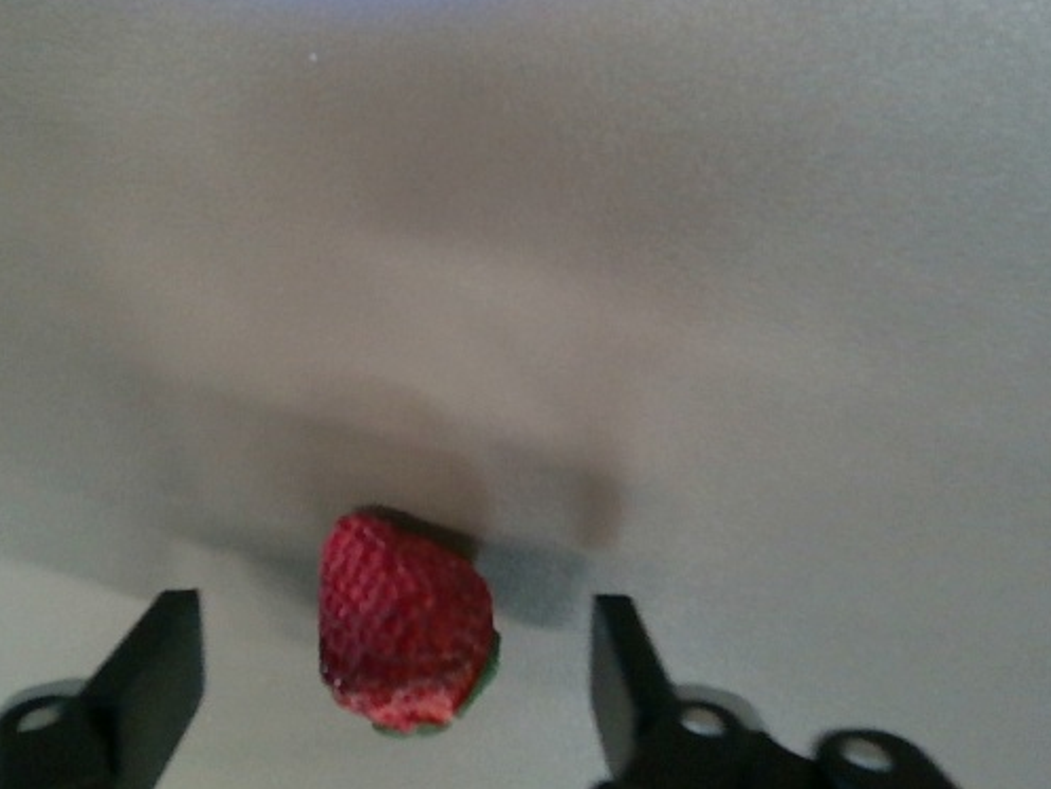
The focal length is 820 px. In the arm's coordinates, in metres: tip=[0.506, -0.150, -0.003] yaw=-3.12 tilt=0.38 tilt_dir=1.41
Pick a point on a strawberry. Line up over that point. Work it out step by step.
Strawberry: at (407, 618)
Going straight down, the gripper lands at: (404, 624)
Gap right in the picture ≈ 0.003 m
Gap up in the picture ≈ 0.020 m
Picture right, in the arm's axes = (cos(yaw), sin(yaw)) = (cos(-3.12), sin(-3.12)) = (-1.000, -0.022)
Picture up, in the arm's axes = (-sin(yaw), cos(yaw)) = (0.022, -1.000)
Move = gap right × picture right + gap up × picture up = 0.003 × (-1.000, -0.022) + 0.020 × (0.022, -1.000) = (-0.003, -0.020) m
Target = tip + move = (0.506, -0.150) + (-0.003, -0.020) = (0.503, -0.170) m
Distance to move = √((-0.003)² + (-0.020)²) = 0.02022 m
Lined up before the move (within 0.02 m)? 0.02022 ≥ 0.02, so no
